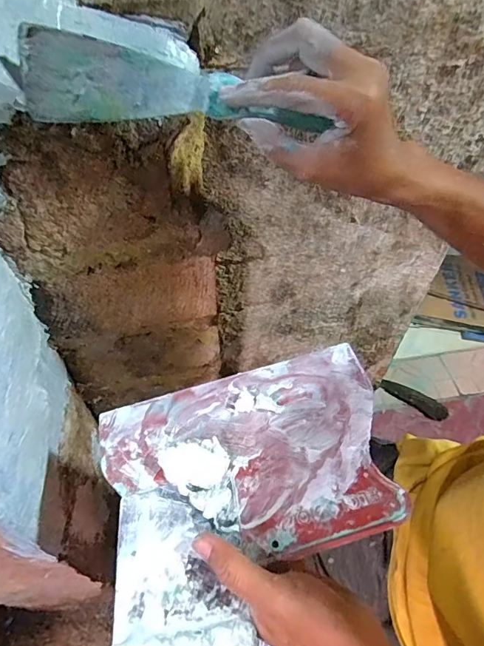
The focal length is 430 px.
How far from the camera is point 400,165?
0.293 meters

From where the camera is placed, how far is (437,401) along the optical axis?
852mm

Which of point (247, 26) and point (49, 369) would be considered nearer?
point (247, 26)

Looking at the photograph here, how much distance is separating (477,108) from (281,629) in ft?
1.392

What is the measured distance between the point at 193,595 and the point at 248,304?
0.330 metres

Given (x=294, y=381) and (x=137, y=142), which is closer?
(x=137, y=142)

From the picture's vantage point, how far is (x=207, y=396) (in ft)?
1.141

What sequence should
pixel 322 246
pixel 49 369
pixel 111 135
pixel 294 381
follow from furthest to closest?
pixel 322 246, pixel 49 369, pixel 294 381, pixel 111 135

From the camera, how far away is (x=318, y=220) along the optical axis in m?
0.442

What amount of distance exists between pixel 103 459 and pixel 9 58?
267 millimetres

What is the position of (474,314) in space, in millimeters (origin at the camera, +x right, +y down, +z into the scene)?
(600, -21, 1112)

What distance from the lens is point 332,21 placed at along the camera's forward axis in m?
0.301

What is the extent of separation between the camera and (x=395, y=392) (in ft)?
2.836

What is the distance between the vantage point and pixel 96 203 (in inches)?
12.74

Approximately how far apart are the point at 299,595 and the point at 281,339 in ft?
1.248

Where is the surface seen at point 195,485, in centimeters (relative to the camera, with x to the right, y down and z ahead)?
(-3.2, 11.3, 29.7)

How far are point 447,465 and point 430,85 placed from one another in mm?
341

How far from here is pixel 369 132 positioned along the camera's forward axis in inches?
10.33

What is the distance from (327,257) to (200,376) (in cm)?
21.7

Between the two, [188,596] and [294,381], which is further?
[294,381]

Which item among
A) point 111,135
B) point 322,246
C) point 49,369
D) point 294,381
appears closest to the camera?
point 111,135

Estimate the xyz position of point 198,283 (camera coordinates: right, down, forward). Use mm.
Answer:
(-42, -39, 412)

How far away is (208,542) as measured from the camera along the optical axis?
0.258 meters
